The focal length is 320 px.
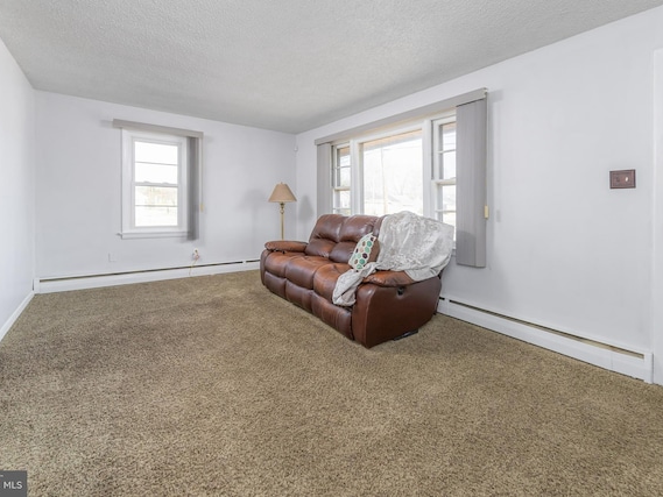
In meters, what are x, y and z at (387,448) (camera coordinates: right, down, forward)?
(0.24, 0.88, 1.40)

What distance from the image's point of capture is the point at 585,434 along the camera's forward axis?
5.08 feet

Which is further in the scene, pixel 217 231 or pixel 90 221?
pixel 217 231

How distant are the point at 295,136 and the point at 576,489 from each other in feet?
18.7

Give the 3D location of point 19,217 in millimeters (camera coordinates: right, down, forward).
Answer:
(-3092, -311, 3023)

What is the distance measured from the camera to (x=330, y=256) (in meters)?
3.81

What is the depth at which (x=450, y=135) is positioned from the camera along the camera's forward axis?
136 inches

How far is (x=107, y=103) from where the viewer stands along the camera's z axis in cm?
407

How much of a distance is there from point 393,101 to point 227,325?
3.22 m

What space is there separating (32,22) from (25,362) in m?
2.49

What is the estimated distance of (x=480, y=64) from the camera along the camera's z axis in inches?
117

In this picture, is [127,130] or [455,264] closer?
[455,264]

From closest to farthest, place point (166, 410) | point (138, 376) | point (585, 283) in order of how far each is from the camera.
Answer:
point (166, 410) < point (138, 376) < point (585, 283)

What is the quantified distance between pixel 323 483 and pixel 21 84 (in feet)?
14.7

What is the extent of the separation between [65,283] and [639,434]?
17.4 feet

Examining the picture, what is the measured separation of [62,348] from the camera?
90.4 inches

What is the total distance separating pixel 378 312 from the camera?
95.9 inches

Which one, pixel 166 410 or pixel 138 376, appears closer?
pixel 166 410

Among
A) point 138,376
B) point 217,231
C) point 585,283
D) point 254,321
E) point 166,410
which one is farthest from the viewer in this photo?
point 217,231

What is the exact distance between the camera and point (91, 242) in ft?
13.3

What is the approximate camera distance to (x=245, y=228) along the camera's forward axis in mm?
5393

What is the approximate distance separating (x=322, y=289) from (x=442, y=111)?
223 cm

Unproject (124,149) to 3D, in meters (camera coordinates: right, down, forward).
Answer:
(-2.82, -1.34, 4.20)
